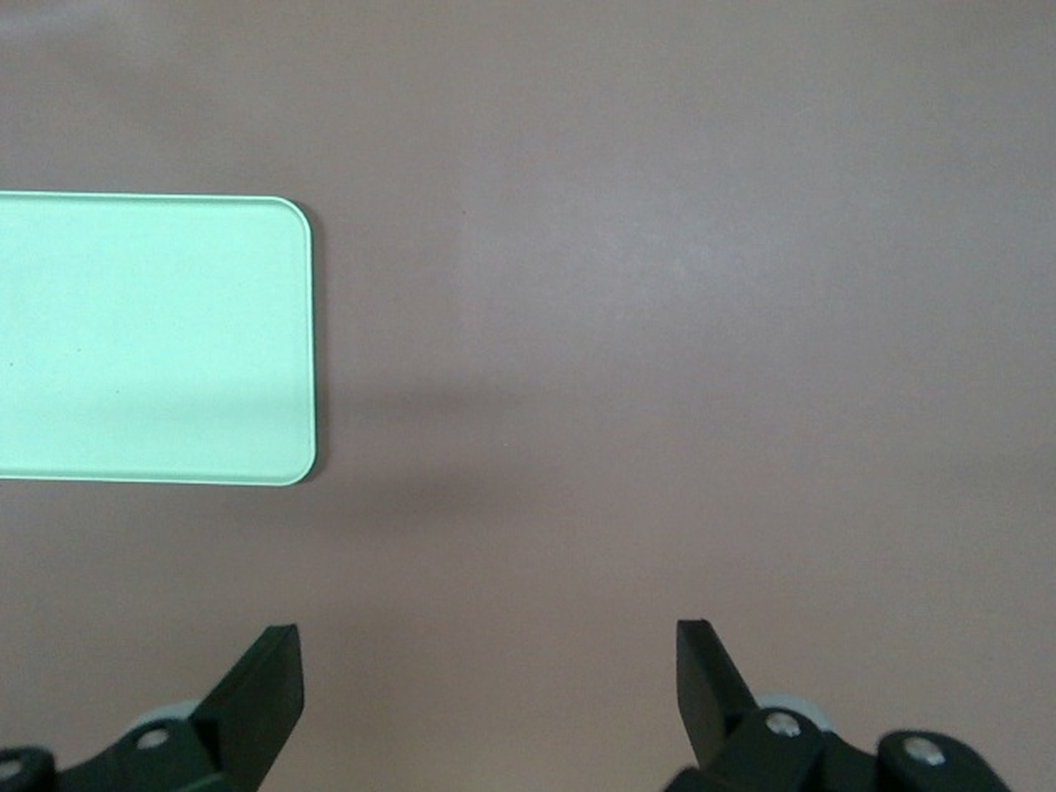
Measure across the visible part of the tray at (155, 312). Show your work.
Real size ≈ 26.7 cm
Opposite edges: (154, 480), (160, 195)
Size in pixels = sqrt((160 - 154)^2 + (480 - 195)^2) = 285 px
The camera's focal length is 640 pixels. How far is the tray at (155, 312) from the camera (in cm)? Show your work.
Depth = focal length * real size / size in pixels = 640 * 26.7 / 285 = 60.0 cm
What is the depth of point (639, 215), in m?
0.572
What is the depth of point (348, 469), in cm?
60.8
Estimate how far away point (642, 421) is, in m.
0.596
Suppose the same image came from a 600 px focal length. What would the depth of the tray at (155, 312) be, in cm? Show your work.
Depth = focal length * real size / size in pixels = 600 * 26.7 / 285 = 56.2 cm
